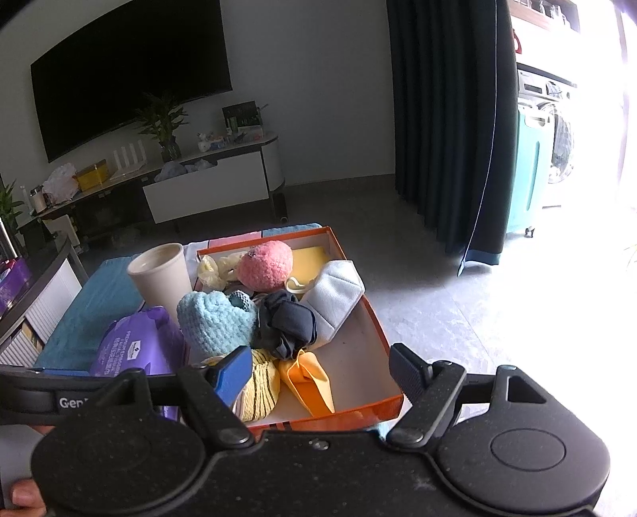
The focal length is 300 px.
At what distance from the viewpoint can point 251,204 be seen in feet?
5.746

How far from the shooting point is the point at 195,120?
142.4 centimetres

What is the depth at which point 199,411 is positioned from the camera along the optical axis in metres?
0.063

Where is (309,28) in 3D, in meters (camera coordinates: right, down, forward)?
(-0.059, -1.378, 1.196)

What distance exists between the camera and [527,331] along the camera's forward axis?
0.788 m

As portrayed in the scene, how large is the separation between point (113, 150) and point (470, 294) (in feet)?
6.733

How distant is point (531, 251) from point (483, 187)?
0.591 metres

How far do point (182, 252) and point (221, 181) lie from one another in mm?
1030

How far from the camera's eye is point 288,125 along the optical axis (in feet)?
5.069

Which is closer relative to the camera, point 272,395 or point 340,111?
point 272,395

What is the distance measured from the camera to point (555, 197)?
1.381 meters

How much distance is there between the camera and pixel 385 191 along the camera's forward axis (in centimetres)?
170.9

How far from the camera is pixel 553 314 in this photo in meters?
0.815

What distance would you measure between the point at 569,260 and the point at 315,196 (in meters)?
1.454

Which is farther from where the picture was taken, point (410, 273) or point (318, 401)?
point (410, 273)

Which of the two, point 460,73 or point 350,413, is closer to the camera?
point 350,413

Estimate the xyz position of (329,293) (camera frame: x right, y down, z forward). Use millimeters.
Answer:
(10, 16, 326)

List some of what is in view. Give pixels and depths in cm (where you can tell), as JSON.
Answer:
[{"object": "purple facial tissue pack", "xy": [135, 346], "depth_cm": 26.6}, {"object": "cream cup", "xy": [161, 273], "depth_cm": 33.9}, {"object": "orange-rimmed white box", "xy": [378, 330]}, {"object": "rolled yellow cloth", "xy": [259, 385], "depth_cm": 25.2}, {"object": "pink plush ball", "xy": [264, 264], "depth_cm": 37.6}, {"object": "orange cloth", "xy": [308, 377], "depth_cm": 26.5}]
